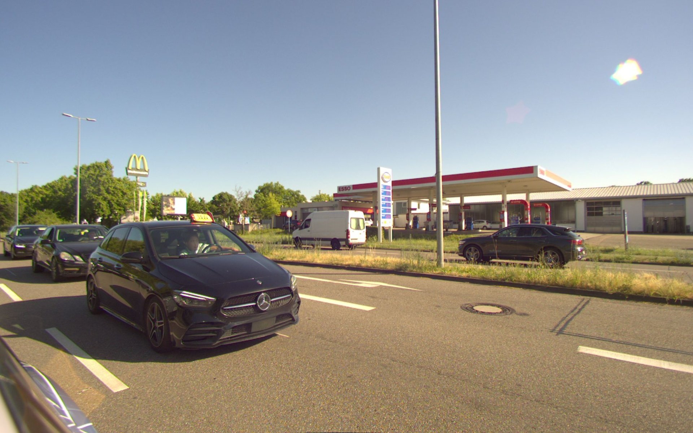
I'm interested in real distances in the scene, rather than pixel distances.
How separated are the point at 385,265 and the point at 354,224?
1232cm

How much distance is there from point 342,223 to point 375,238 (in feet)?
7.69

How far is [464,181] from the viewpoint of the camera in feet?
115

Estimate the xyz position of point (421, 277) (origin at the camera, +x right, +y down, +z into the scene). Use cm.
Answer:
(206, 155, 926)

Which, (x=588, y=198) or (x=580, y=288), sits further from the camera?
(x=588, y=198)

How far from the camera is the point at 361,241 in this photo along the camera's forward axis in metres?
22.4

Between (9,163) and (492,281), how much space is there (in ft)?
216

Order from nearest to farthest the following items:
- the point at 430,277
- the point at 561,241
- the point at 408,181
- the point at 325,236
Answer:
the point at 430,277
the point at 561,241
the point at 325,236
the point at 408,181

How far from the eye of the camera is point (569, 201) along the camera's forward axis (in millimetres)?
49143

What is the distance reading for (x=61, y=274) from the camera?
900 centimetres

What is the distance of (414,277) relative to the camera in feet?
30.9

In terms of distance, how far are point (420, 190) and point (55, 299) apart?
37.8 metres

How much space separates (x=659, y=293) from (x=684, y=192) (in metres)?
49.5

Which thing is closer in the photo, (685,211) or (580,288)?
(580,288)

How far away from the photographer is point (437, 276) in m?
9.10

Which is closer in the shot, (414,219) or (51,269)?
(51,269)

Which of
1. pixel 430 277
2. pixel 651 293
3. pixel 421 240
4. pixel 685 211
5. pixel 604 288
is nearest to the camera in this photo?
pixel 651 293

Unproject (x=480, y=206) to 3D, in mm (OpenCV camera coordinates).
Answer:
(22083, -1342, 57009)

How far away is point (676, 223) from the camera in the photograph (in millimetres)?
43566

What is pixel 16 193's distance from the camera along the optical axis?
50776 millimetres

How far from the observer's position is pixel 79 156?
1186 inches

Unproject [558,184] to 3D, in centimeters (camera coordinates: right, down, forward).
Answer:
(2200, -300, 3650)

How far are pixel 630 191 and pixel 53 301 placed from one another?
198 feet
